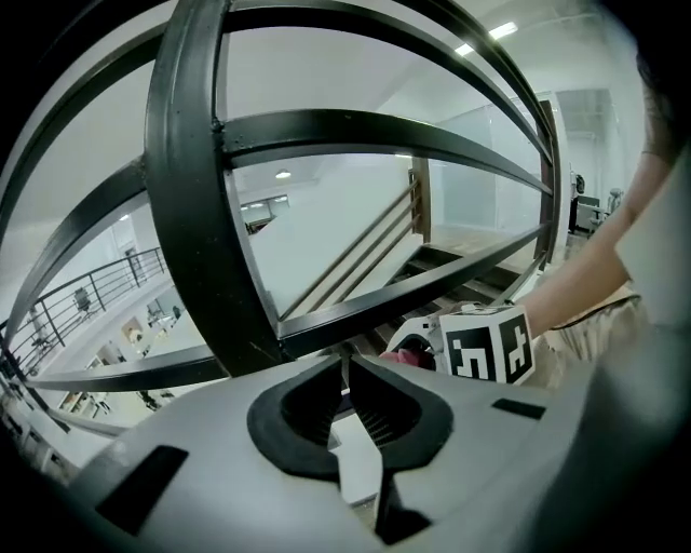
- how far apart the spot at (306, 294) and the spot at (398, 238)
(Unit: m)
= 1.38
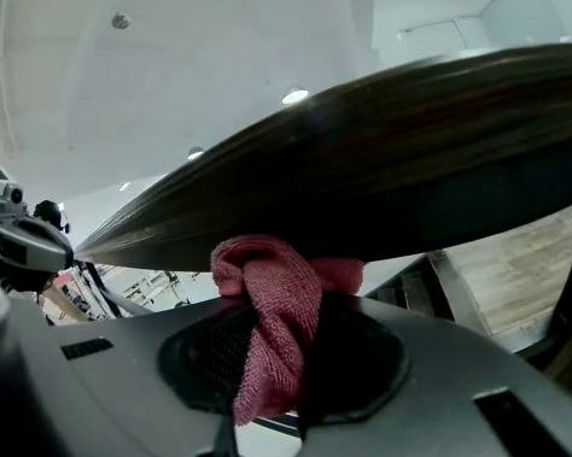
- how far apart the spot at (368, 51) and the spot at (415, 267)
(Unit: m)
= 2.87
